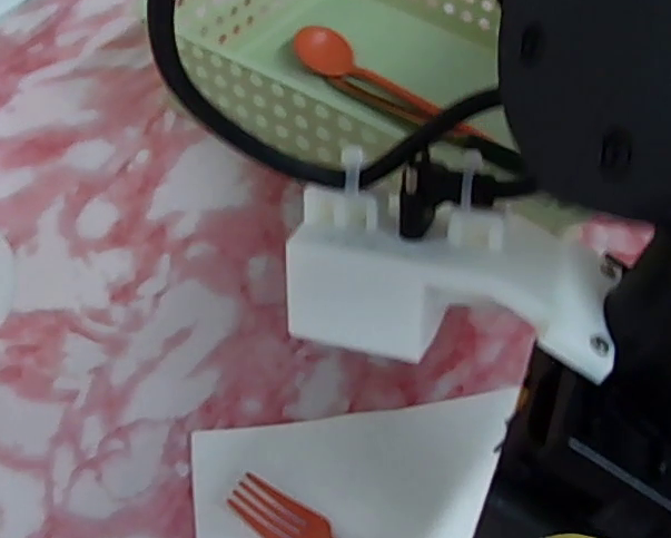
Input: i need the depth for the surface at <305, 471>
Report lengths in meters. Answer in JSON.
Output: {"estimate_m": 0.337}
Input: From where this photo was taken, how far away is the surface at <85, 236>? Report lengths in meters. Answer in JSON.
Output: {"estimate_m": 0.419}
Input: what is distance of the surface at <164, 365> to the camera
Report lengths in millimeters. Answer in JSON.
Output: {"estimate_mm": 371}
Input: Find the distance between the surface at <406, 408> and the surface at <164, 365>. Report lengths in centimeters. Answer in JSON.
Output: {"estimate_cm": 12.2}
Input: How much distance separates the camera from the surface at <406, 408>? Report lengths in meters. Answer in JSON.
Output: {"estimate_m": 0.360}
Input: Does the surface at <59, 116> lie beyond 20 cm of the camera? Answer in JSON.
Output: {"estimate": true}
